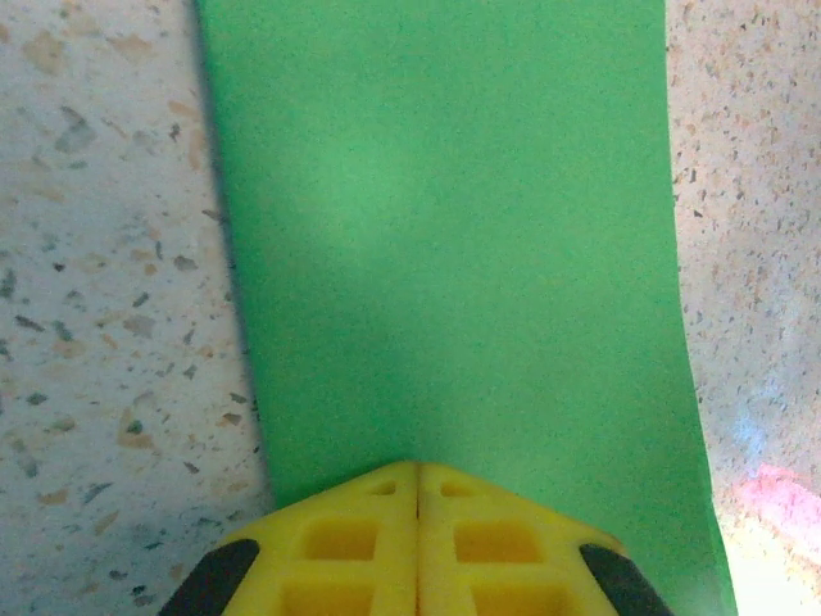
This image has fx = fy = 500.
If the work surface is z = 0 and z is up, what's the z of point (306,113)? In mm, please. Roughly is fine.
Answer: approximately 0 millimeters
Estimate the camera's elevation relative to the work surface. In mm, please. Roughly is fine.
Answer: approximately 74 millimeters
